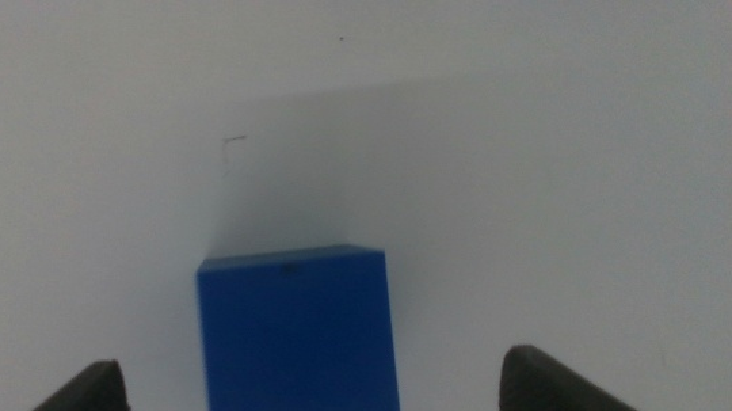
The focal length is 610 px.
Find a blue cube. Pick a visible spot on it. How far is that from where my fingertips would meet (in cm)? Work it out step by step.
Where the fingertips would meet: at (318, 404), depth ≈ 11.9 cm
Blue cube: at (293, 304), depth ≈ 16.7 cm
Forward = object depth − fingertip depth = 16.7 − 11.9 = 4.8 cm
Right of the fingertips ≈ -0.5 cm
Down from the fingertips ≈ -1.5 cm
Distance = √(forward² + right² + down²) = √(4.8² + (-0.5)² + (-1.5)²) = 5.1 cm
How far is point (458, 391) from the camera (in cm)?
22.4
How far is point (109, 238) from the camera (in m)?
0.209
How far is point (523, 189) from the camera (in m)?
0.227
